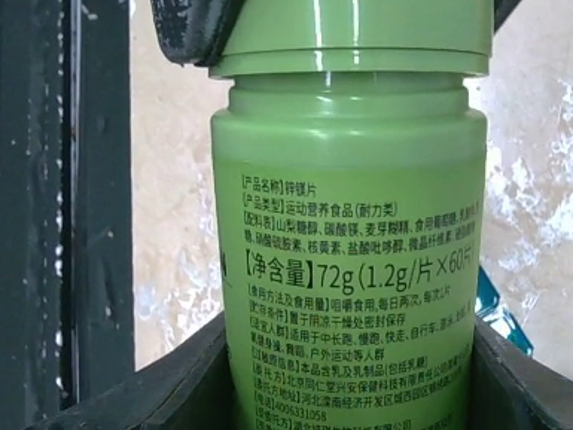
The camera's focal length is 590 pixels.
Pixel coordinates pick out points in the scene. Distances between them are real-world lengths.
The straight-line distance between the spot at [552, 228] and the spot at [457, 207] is 0.232 m.
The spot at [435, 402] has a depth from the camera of 0.100 m.
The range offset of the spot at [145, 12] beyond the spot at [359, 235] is 0.289 m.
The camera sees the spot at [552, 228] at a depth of 0.296 m.
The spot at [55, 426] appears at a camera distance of 0.077 m.
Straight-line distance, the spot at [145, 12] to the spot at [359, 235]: 0.330 m.
